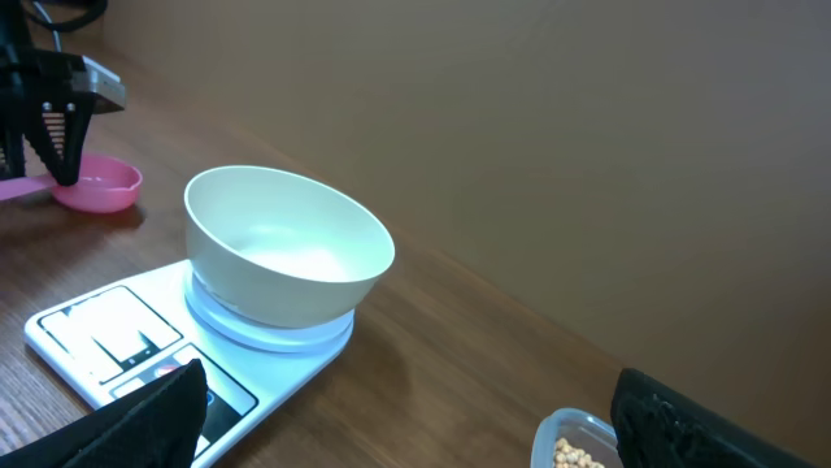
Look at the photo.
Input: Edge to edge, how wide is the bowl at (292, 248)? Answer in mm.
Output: 131 mm.
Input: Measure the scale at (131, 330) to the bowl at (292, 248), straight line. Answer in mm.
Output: 150 mm.
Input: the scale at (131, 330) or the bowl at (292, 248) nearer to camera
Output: The scale.
